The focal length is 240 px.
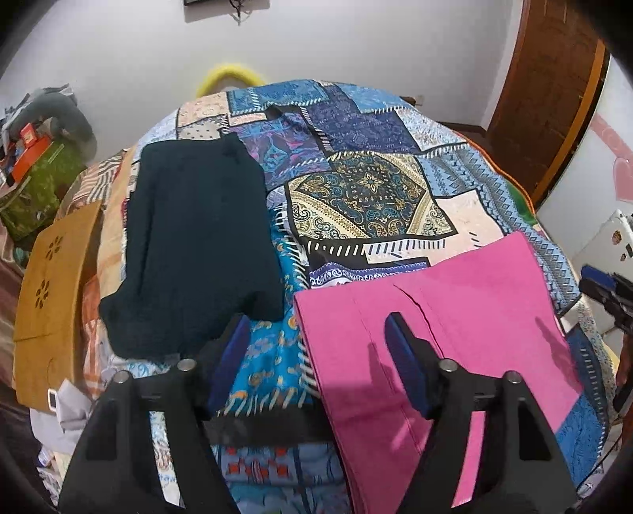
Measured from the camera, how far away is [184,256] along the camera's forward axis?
25.7 cm

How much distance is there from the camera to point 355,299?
20.4 centimetres

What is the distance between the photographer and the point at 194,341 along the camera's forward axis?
0.727ft

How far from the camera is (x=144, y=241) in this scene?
259 mm

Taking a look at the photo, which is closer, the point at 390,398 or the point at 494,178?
the point at 390,398

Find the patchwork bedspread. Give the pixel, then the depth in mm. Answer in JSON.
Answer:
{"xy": [368, 198], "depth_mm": 323}

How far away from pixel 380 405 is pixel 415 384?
0.241ft

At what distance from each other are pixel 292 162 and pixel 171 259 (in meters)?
0.256

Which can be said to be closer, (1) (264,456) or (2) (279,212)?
(1) (264,456)

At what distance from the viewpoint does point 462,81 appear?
129.4 cm

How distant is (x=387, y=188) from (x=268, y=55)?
118.6 cm

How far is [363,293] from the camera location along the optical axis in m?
0.211

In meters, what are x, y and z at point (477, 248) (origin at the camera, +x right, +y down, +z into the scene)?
(0.237, -0.009, 0.305)

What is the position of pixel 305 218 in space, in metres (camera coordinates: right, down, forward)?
(-0.015, -0.044, 0.291)

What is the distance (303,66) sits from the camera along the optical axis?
1052 millimetres

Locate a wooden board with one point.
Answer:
(52,293)

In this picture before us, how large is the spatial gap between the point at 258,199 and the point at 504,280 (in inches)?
13.03

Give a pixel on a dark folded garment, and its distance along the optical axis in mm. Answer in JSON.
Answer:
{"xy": [198, 245], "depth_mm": 262}

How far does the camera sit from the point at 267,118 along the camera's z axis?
49.4cm

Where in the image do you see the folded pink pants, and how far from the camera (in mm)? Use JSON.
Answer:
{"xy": [455, 328], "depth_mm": 195}

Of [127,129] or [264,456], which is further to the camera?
[127,129]
